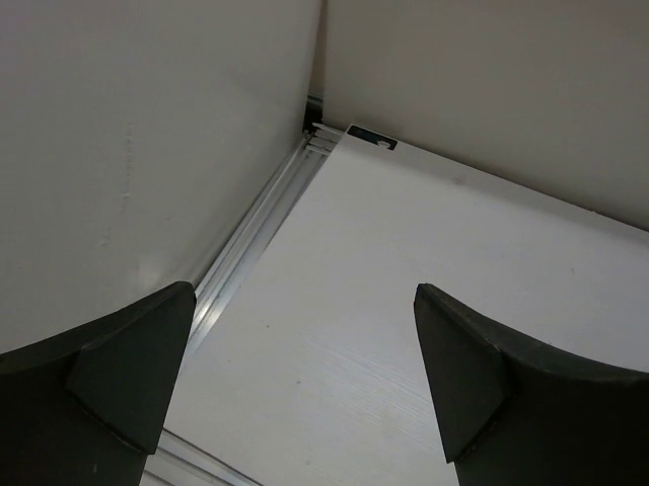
Of the point at (221, 326) and the point at (595, 432), nearest the camera position is the point at (595, 432).
The distance from the camera to the point at (342, 226) comes out to 735 mm.
In this image, the depth of the point at (295, 161) is roughly 851 mm.
The straight-line distance between the point at (221, 326) and the point at (579, 62) is 690 mm.
